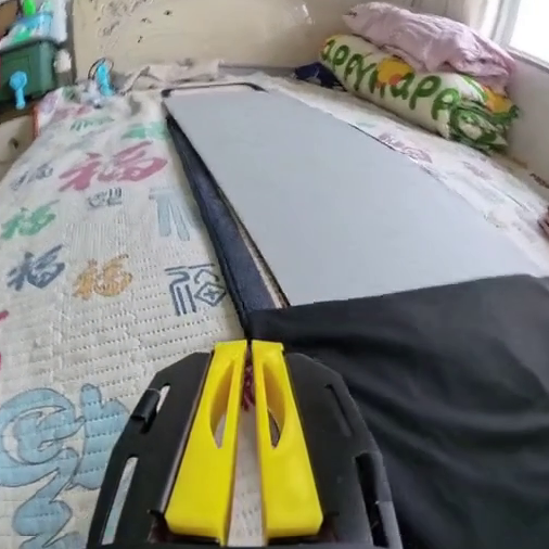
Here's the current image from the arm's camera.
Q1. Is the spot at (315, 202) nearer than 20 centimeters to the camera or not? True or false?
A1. False

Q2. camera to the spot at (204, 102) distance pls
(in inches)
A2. About 36.8 inches

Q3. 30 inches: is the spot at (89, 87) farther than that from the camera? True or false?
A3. True

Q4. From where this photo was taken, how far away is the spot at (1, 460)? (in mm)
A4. About 149 millimeters

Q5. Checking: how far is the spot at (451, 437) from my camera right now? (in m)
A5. About 0.196 meters

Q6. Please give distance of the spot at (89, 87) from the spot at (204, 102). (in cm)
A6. About 67.6 centimeters

